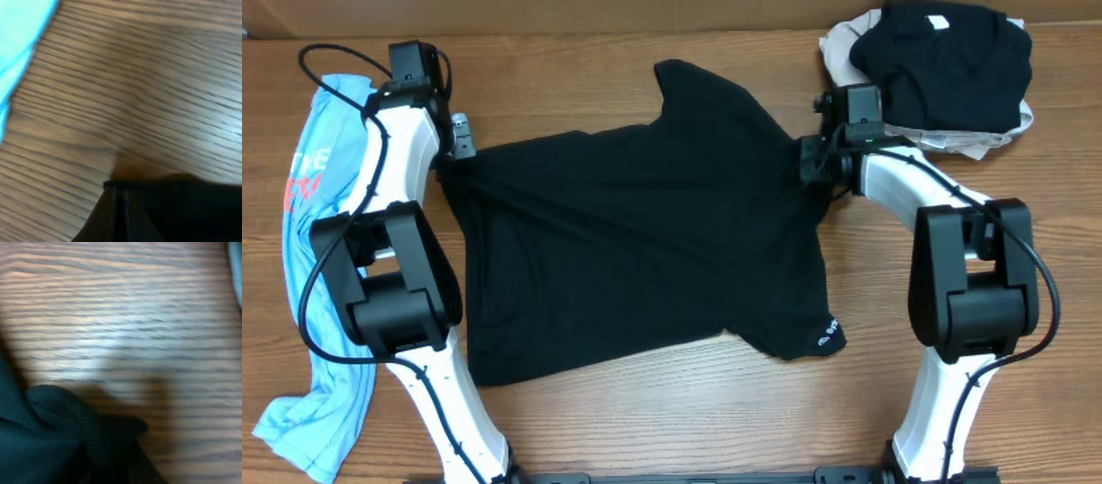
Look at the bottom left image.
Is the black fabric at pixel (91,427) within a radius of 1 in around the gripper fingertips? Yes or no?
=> Yes.
